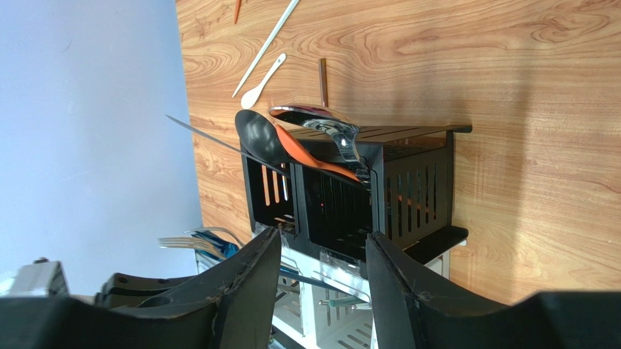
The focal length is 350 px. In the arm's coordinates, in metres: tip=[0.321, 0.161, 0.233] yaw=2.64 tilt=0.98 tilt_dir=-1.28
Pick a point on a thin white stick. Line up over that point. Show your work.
Thin white stick: at (282, 19)
Spot straight below the gripper: (512, 165)
Gap right in the picture ≈ -0.309 m
Gap up in the picture ≈ 0.161 m
Picture right, in the arm's axes = (cos(yaw), sin(yaw)) = (cos(2.64), sin(2.64)) = (-0.877, 0.481)
Picture up, in the arm's axes = (-sin(yaw), cos(yaw)) = (-0.481, -0.877)
Move = gap right × picture right + gap up × picture up = -0.309 × (-0.877, 0.481) + 0.161 × (-0.481, -0.877) = (0.194, -0.290) m
Target = tip + move = (0.321, 0.161) + (0.194, -0.290) = (0.515, -0.129) m
Length of the move = √(0.194² + (-0.290)²) = 0.349 m
Already lined up (within 0.02 m)? 0.349 ≥ 0.02, so no
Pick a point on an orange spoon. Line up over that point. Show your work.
Orange spoon: at (295, 148)
Spot straight below the gripper: (512, 165)
Gap right in the picture ≈ -0.092 m
Gap up in the picture ≈ 0.022 m
Picture right, in the arm's axes = (cos(yaw), sin(yaw)) = (cos(2.64), sin(2.64)) = (-0.877, 0.481)
Picture up, in the arm's axes = (-sin(yaw), cos(yaw)) = (-0.481, -0.877)
Move = gap right × picture right + gap up × picture up = -0.092 × (-0.877, 0.481) + 0.022 × (-0.481, -0.877) = (0.070, -0.064) m
Target = tip + move = (0.321, 0.161) + (0.070, -0.064) = (0.391, 0.097) m
Length of the move = √(0.070² + (-0.064)²) = 0.095 m
Already lined up (within 0.02 m)? 0.095 ≥ 0.02, so no
